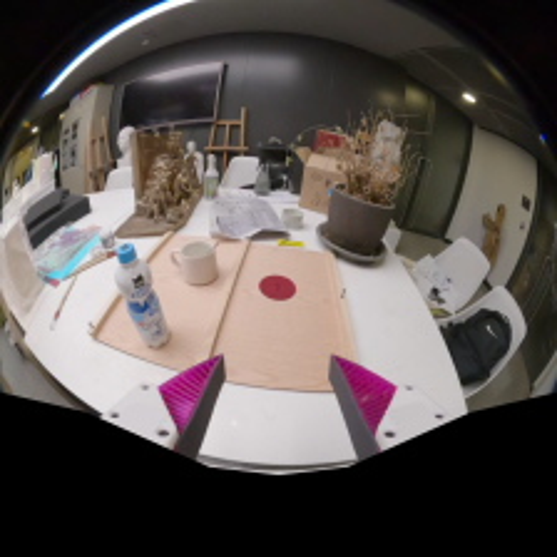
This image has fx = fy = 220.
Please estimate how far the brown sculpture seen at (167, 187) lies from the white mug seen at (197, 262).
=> 0.443 m
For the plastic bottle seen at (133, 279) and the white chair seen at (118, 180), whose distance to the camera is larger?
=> The white chair
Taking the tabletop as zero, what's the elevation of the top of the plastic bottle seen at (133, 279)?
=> 0.207 m
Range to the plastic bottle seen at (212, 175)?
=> 0.892 m
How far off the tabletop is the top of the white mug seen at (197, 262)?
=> 0.083 m
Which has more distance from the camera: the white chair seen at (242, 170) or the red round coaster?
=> The white chair
